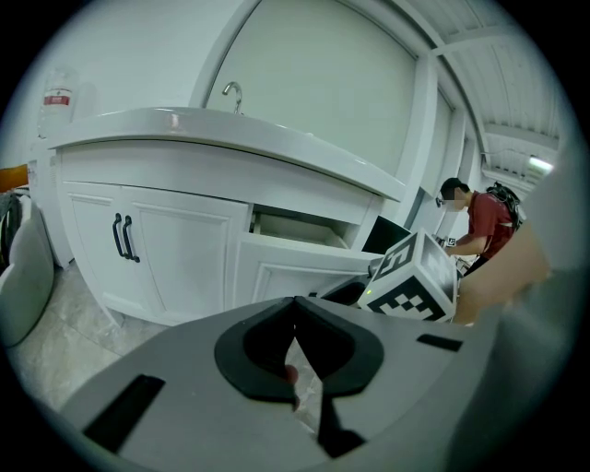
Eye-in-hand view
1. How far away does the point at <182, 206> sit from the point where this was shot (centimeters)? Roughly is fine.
23 cm
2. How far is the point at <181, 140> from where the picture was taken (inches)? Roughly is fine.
7 in
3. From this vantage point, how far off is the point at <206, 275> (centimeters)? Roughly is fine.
31 cm
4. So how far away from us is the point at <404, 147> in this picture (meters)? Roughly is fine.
0.93 m
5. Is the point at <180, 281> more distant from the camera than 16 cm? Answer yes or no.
yes
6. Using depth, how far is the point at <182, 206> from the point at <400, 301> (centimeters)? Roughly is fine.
35 cm
